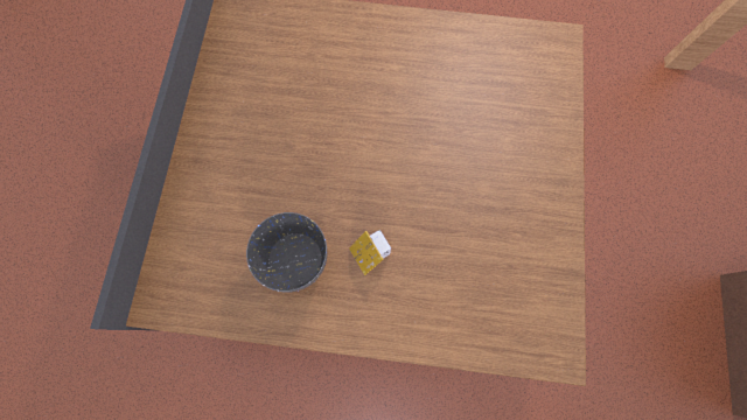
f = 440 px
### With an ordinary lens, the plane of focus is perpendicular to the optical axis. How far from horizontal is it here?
Around 16 deg

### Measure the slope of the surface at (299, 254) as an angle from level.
Around 0 deg

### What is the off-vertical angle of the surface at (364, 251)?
Around 31 deg

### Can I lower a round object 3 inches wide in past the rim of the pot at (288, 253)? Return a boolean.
True

